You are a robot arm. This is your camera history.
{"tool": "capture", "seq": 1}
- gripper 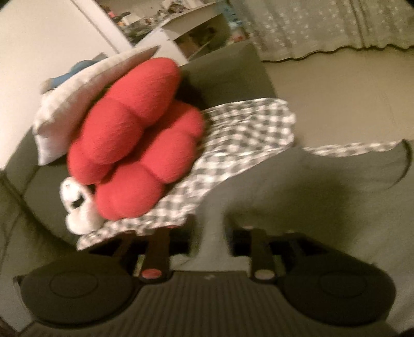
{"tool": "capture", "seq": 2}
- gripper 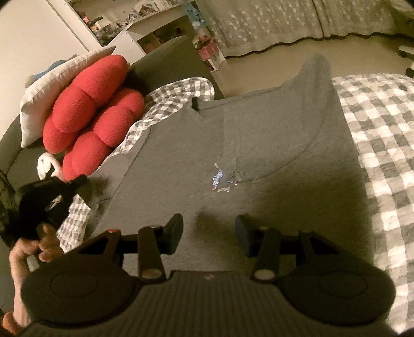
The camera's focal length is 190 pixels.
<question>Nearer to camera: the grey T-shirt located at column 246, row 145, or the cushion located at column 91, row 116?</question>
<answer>grey T-shirt</answer>
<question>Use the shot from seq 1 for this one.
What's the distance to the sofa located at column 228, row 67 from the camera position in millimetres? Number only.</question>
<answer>387</answer>
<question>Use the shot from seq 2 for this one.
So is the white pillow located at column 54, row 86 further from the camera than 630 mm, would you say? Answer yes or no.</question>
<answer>No</answer>
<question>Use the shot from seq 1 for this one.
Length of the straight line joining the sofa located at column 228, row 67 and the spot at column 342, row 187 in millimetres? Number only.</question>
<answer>341</answer>
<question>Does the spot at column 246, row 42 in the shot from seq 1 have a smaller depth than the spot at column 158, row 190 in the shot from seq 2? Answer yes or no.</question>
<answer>No</answer>
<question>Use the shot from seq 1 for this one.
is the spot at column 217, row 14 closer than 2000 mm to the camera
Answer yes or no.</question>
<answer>Yes</answer>
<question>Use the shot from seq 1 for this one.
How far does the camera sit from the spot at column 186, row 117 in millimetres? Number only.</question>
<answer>408</answer>
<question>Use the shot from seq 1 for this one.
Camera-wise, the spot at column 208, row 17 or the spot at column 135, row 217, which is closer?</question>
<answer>spot at column 135, row 217</answer>
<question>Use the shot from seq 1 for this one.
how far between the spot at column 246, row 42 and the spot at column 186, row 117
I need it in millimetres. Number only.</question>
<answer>273</answer>
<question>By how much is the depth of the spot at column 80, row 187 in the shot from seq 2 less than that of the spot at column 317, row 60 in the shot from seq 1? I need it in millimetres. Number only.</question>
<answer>844</answer>
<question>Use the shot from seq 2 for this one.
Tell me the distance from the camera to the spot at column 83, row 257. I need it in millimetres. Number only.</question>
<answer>57</answer>
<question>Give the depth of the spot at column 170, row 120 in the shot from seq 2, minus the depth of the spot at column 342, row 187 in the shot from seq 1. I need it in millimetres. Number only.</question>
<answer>157</answer>
